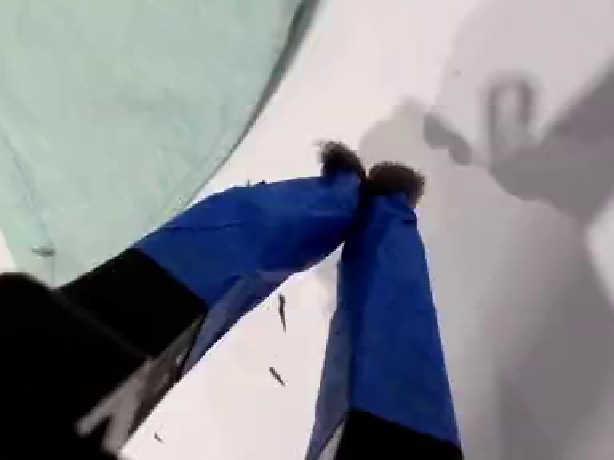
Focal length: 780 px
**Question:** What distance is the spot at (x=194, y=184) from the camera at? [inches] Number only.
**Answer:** 8.4

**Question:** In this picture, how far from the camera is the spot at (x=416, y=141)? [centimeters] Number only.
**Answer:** 17.0

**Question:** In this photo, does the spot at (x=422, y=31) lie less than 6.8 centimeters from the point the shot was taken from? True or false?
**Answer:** false

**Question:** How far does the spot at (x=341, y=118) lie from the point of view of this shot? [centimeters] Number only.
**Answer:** 18.2

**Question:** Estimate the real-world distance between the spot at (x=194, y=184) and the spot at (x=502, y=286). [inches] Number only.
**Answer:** 3.6

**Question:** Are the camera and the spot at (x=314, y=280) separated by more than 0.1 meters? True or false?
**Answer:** true

